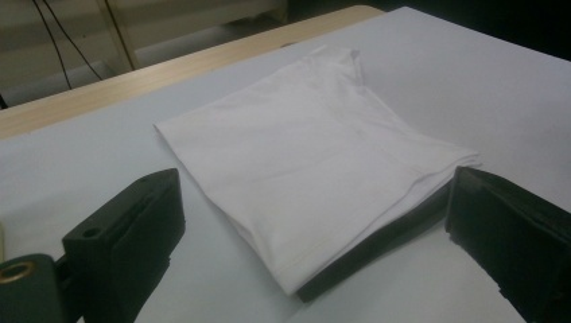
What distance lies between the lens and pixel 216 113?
0.30 m

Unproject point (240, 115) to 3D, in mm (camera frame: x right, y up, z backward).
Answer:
(-47, 48, -302)

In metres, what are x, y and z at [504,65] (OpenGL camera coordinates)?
(0.294, 0.130, -0.390)

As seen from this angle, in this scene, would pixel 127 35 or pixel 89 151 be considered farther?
pixel 127 35

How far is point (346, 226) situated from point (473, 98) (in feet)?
0.81

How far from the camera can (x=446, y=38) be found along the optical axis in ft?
1.45

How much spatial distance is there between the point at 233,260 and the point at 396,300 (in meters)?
0.11

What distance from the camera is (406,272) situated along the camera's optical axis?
0.20 m

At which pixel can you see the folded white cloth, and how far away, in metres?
(317,167), 0.258 metres

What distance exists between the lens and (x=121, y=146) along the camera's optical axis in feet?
0.90

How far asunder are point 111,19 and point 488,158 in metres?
1.39

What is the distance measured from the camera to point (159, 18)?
4.238ft

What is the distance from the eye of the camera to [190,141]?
0.27 meters

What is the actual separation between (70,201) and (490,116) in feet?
1.34

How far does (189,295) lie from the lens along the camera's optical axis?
18.3cm

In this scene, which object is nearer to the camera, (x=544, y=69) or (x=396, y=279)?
(x=396, y=279)

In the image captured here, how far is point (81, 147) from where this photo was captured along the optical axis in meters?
0.27

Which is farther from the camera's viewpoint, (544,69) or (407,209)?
(544,69)
